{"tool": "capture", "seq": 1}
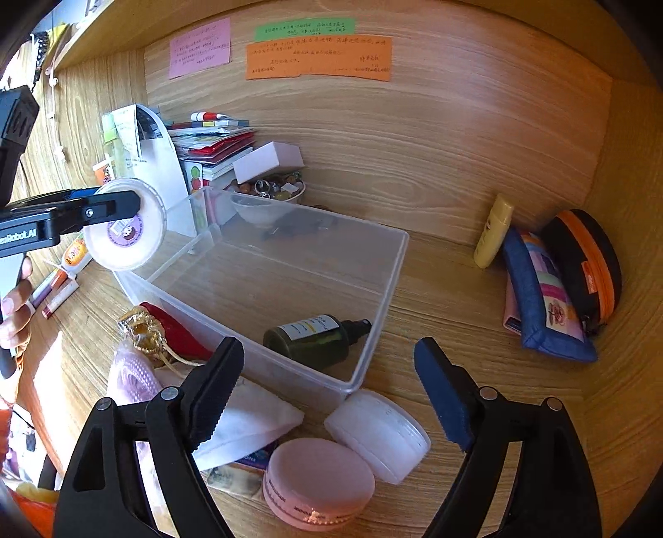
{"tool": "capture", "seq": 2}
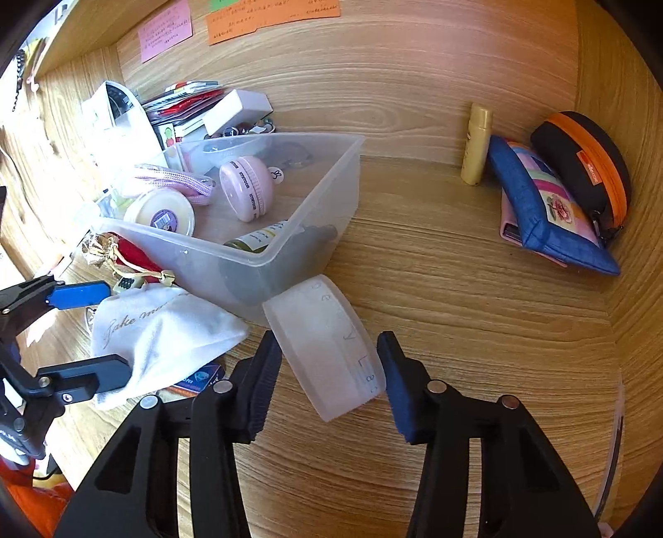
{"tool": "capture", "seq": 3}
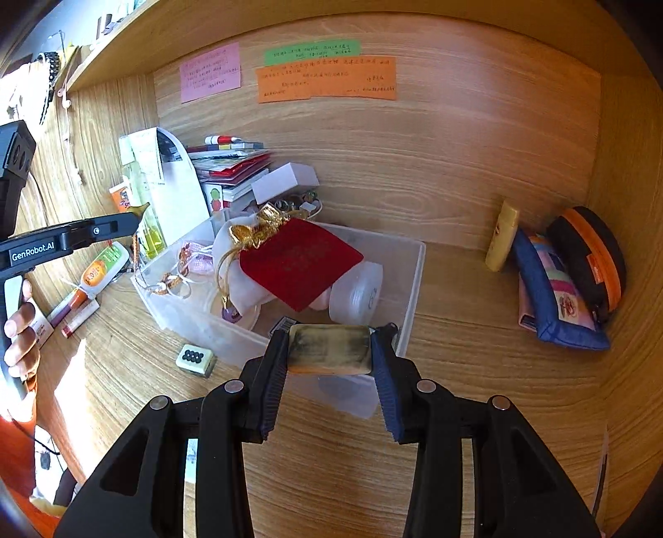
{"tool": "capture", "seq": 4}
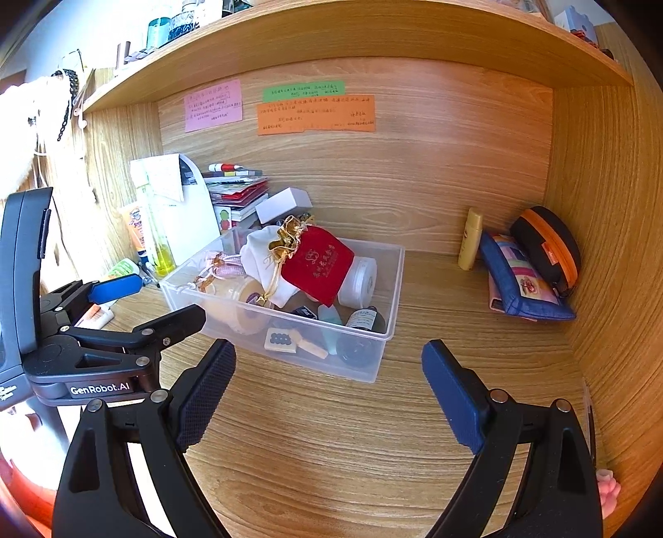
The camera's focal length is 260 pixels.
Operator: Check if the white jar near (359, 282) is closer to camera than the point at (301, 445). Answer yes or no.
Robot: No.
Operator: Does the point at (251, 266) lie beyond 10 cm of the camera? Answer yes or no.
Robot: Yes.
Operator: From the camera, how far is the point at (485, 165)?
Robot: 33.3 cm.
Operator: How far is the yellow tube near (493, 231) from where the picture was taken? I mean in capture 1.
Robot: 26.8 cm.
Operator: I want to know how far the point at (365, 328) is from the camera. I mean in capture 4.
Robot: 22.8 cm.
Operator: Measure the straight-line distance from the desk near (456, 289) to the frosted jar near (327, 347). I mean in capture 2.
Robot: 12.4 cm.
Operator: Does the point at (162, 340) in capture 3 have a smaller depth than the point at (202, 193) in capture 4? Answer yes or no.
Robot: Yes.
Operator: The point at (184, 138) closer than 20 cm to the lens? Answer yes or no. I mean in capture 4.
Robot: No.
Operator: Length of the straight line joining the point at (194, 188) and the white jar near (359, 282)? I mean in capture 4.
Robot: 27.9 cm.
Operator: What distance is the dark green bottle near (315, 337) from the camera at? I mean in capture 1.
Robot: 17.2 cm.
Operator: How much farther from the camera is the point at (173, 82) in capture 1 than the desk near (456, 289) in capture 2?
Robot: 13.1 cm.
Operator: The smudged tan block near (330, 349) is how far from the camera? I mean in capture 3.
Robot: 11.5 cm.
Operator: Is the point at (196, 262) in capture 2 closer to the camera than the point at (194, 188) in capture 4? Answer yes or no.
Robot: Yes.
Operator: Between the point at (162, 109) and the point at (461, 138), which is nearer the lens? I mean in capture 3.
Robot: The point at (461, 138).
